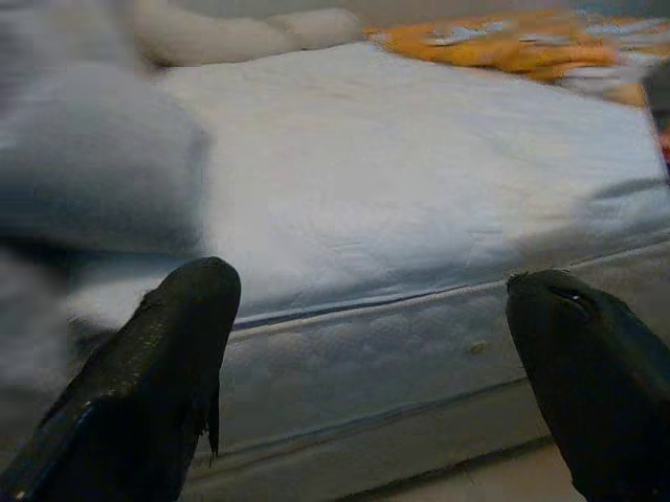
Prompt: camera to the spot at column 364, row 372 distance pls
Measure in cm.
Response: Looks like 62.0 centimetres.

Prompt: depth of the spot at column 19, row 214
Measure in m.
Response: I'd say 0.425 metres.

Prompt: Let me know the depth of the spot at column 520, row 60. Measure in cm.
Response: I'd estimate 104.4 centimetres.

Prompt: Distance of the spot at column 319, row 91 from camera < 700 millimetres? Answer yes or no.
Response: no

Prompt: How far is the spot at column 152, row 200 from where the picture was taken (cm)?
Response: The depth is 47.8 centimetres.

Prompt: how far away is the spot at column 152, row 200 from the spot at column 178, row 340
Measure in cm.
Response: Around 45.2 centimetres, point to point.

